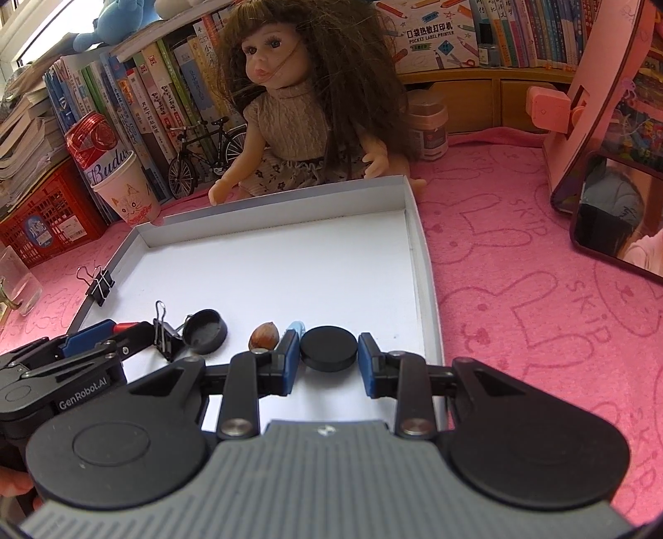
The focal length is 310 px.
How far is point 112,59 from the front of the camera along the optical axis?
0.278m

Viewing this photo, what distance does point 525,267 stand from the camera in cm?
18.8

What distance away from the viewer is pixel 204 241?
0.298 metres

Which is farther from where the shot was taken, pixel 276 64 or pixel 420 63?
pixel 420 63

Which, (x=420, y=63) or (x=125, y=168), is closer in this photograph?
(x=420, y=63)

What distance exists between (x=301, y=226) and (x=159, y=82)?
11.88 inches

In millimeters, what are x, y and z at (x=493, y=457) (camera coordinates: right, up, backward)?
(31, -36, -43)

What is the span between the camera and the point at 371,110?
251mm

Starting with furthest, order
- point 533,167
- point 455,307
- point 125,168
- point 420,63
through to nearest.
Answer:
point 125,168, point 420,63, point 533,167, point 455,307

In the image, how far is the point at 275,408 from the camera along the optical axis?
0.162 m

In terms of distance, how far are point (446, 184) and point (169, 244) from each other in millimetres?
299

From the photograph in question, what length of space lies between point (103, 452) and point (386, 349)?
0.155 m

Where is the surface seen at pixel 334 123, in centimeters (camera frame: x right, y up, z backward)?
(0.6, 12.6, -25.9)

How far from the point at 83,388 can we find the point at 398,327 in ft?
0.595

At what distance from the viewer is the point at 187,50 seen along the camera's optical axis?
1.010ft

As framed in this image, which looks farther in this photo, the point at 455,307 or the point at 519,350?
the point at 455,307

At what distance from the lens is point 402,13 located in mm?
253

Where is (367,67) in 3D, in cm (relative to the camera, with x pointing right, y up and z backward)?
(3.3, 16.3, -21.9)

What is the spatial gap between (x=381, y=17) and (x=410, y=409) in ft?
1.196

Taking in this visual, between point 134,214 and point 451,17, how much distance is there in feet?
1.553

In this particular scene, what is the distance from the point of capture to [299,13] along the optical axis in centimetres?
18.7

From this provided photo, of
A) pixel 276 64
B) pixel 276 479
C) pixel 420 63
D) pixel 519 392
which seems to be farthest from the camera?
pixel 420 63

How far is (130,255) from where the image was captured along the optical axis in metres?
0.295
